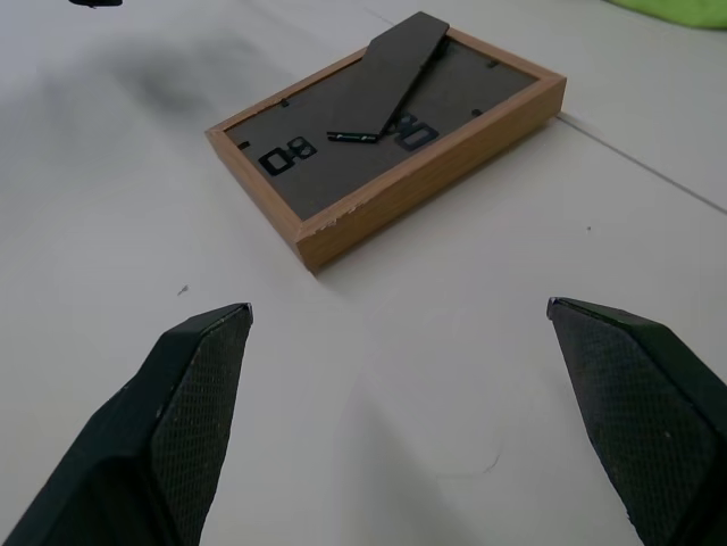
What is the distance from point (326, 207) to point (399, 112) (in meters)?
0.076

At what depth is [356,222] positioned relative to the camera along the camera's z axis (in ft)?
0.671

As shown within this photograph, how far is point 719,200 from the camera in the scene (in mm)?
191

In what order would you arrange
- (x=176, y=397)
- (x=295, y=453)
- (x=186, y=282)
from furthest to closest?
(x=186, y=282) > (x=295, y=453) > (x=176, y=397)

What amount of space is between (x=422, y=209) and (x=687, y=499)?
17.0 cm

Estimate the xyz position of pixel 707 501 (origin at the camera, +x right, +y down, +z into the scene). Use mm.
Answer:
(48, 31, 60)

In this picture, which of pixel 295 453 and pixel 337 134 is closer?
pixel 295 453

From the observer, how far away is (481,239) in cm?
20.2

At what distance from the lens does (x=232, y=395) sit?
0.090 metres

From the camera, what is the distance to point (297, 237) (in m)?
0.194

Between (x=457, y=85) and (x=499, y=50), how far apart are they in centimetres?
3.6

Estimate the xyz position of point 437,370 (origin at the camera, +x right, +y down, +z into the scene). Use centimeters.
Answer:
(3.0, 3.7, 16.8)

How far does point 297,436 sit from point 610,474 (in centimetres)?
10.8

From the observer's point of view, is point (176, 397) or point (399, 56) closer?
point (176, 397)

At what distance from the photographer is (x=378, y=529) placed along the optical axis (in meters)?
0.139

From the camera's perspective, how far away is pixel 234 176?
25.2 cm

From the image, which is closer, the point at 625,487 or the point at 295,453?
the point at 625,487

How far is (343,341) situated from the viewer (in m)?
0.183

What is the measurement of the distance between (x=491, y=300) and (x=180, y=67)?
32.8 centimetres

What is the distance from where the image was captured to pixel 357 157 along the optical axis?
0.734 feet

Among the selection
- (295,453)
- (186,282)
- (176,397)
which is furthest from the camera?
(186,282)

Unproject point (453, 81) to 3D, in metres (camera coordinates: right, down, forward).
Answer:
(0.053, -0.106, 0.247)

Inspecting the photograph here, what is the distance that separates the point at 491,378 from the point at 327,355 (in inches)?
2.50
